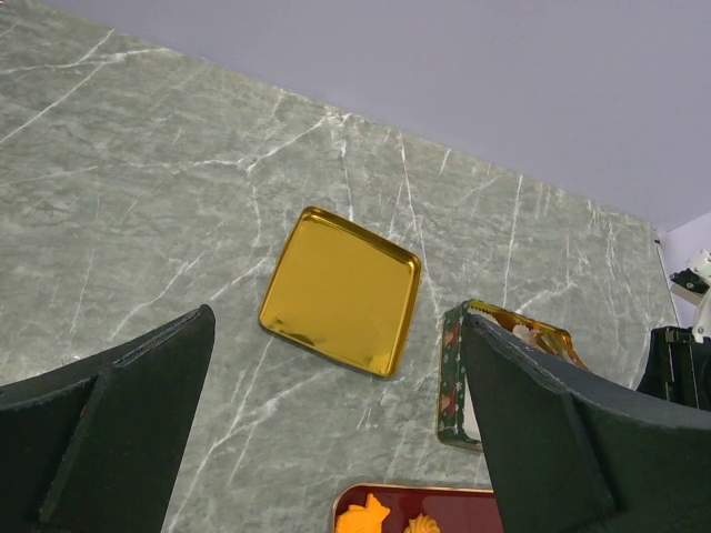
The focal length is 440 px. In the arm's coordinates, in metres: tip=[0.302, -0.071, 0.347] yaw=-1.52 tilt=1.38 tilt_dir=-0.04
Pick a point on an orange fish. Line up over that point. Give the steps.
Orange fish: at (361, 515)
Spot straight below the gripper: (212, 430)
Gap right in the picture ≈ 0.151 m
Gap up in the picture ≈ -0.074 m
Picture right, in the arm's axes = (cos(yaw), sin(yaw)) = (cos(-1.52), sin(-1.52)) = (0.051, -0.999)
Picture up, in the arm's axes = (-sin(yaw), cos(yaw)) = (0.999, 0.051)
Move = gap right · picture right + gap up · picture up = 0.151 · (0.051, -0.999) + (-0.074) · (0.999, 0.051) = (-0.066, -0.155) m
New position = tip + move = (0.302, -0.071) + (-0.066, -0.155) = (0.236, -0.226) m
Length of the move = √((-0.066)² + (-0.155)²) = 0.168 m
Already lined up (within 0.02 m)? 0.168 ≥ 0.02, so no
